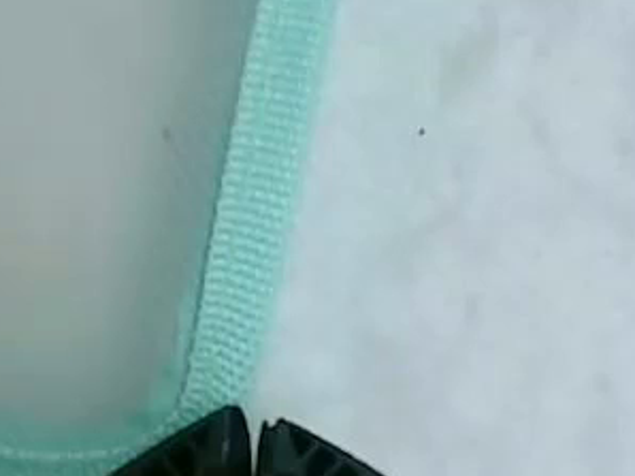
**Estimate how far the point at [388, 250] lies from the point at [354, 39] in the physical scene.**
About 3.8 cm, straight-line.

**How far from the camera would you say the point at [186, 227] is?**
The point at [186, 227] sits about 15.9 cm away.

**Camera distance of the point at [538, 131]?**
Looks like 17.1 cm.

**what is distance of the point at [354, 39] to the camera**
Looks like 17.3 cm.

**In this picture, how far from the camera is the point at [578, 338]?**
The point at [578, 338] sits about 16.3 cm away.

